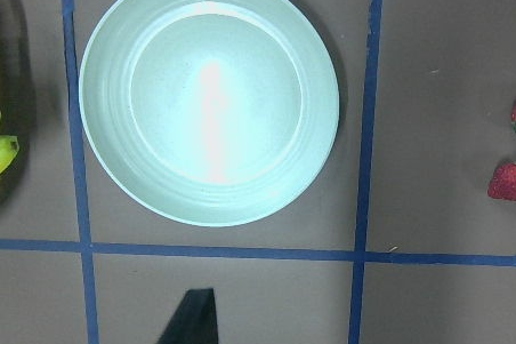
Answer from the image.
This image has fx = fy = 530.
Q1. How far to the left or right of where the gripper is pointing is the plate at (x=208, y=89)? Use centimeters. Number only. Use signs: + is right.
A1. -12.0

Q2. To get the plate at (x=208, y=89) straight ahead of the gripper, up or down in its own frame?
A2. up

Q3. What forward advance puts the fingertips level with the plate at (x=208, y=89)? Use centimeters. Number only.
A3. 27.5

